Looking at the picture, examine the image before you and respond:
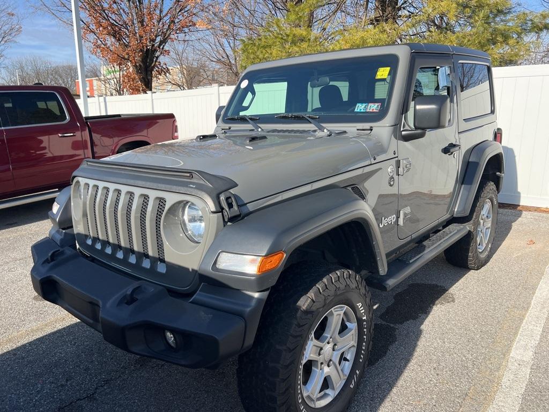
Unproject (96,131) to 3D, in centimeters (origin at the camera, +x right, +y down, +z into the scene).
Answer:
(-291, -121, 721)

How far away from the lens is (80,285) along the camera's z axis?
7.56ft

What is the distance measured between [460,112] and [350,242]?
203 centimetres

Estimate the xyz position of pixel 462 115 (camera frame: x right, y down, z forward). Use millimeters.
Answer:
(1685, -815, 3969)

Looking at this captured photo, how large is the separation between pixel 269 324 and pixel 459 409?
132 centimetres

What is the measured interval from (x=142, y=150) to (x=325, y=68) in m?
1.55

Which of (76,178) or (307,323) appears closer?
(307,323)

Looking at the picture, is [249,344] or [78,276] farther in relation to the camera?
[78,276]

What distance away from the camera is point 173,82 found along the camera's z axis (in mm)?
31828

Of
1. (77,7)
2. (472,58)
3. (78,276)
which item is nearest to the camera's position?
(78,276)

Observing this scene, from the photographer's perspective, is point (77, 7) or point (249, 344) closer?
point (249, 344)

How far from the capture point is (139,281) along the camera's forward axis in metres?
2.19

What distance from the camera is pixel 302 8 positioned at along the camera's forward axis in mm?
9398

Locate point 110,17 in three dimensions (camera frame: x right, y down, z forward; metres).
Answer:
(-7.02, -8.05, 18.89)

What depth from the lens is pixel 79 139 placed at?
6973 millimetres

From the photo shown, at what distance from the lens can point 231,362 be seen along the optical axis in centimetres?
299

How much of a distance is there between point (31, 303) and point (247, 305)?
2.86m

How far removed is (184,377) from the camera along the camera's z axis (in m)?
2.83

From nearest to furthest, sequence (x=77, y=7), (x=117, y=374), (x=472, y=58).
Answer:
(x=117, y=374) < (x=472, y=58) < (x=77, y=7)

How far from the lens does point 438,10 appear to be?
25.5 ft

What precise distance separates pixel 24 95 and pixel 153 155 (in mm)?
4977

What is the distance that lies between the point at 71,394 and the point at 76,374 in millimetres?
203

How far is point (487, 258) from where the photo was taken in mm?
4742
